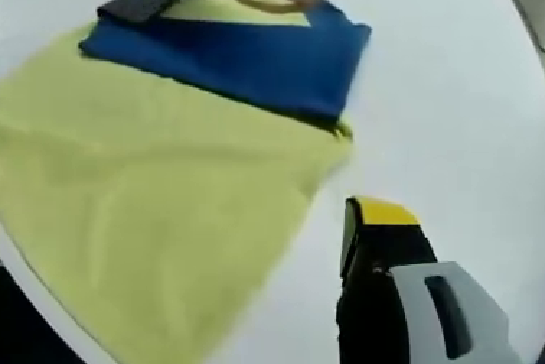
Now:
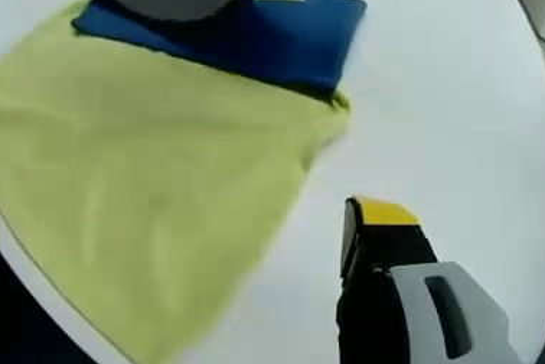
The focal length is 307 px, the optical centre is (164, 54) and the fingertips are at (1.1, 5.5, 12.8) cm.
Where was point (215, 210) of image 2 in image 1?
[220, 235]
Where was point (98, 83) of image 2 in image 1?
[104, 105]
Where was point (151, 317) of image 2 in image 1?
[158, 339]
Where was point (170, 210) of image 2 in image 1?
[176, 234]
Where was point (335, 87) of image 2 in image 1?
[339, 116]
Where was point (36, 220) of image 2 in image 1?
[44, 240]
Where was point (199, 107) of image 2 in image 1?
[204, 133]
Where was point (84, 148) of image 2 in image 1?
[91, 171]
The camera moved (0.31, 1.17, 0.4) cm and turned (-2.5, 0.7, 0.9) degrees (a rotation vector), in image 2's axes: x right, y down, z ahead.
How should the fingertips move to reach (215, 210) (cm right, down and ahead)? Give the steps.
Same point in image 1: (220, 235)
Lens distortion: too large to triangulate
Depth by eye ≈ 17.8 cm
Right of the camera ≈ 3.3 cm
Down from the camera ≈ 10.0 cm
From the fingertips = (right, down, depth) − fingertips = (3.3, 10.0, 17.8) − (1.1, 5.5, 12.8) = (2.2, 4.5, 5.0) cm
If I closed now, would that point be between the fingertips? no
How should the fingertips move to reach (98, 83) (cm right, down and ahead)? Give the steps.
Same point in image 1: (104, 105)
Lens distortion: too large to triangulate
Depth by eye ≈ 28.8 cm
Right of the camera = (x − centre x) × depth / focal length = (98 − 164) × 28.8 / 307 = -6.2 cm
Down from the camera = (y − centre y) × depth / focal length = (83 − 54) × 28.8 / 307 = 2.7 cm
From the fingertips = (right, down, depth) − fingertips = (-6.2, 2.7, 28.8) − (1.1, 5.5, 12.8) = (-7.3, -2.8, 16.0) cm
If I closed now, would that point be between the fingertips? no
